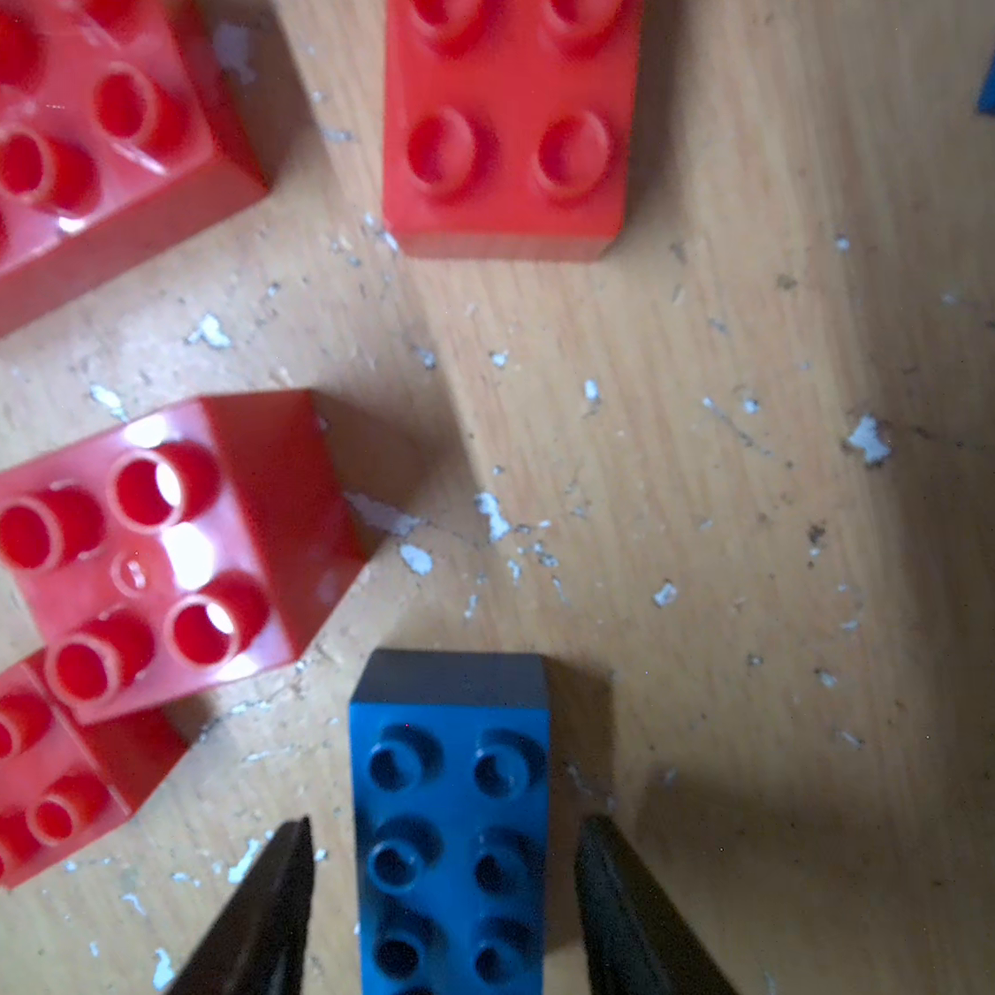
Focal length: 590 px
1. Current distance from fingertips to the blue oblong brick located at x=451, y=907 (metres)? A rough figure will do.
0.01 metres
